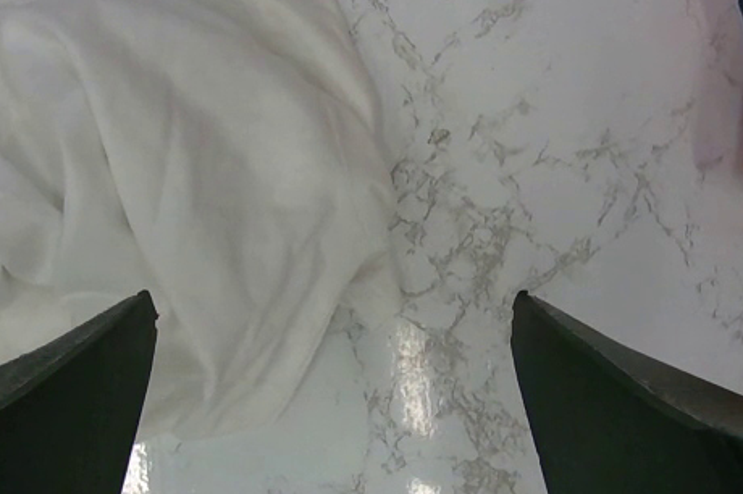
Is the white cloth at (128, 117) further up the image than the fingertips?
Yes.
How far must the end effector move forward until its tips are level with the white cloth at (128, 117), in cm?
Around 11.5 centimeters to go.
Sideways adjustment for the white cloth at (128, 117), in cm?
8.1 centimeters to the left.
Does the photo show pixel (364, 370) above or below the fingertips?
In the photo, pixel (364, 370) is below the fingertips.
